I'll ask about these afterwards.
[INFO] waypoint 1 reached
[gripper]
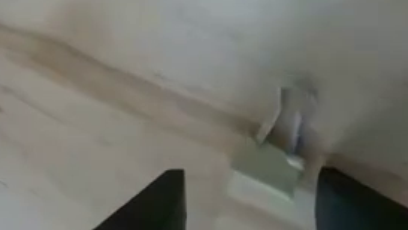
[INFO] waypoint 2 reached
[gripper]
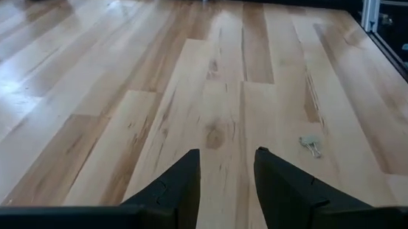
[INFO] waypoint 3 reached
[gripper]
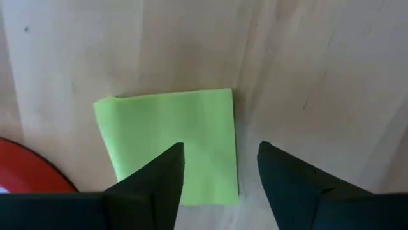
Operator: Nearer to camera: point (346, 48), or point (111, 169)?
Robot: point (346, 48)
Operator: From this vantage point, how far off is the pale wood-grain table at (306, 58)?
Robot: around 0.100 m
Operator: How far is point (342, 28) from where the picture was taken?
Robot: around 0.093 m
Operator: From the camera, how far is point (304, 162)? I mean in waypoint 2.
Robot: around 0.217 m
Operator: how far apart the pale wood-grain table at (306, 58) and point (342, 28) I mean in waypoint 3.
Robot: around 0.019 m
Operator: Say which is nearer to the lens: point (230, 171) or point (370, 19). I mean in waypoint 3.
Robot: point (370, 19)
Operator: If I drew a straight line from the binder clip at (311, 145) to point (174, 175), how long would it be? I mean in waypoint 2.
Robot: around 0.195 m
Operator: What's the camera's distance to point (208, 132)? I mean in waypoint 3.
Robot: around 0.120 m
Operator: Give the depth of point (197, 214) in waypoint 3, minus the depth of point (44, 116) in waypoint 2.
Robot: -0.101 m
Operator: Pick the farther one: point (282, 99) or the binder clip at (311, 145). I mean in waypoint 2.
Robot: point (282, 99)
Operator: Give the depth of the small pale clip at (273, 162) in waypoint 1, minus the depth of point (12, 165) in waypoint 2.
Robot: -0.093 m
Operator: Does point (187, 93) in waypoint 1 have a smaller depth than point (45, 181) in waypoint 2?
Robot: yep
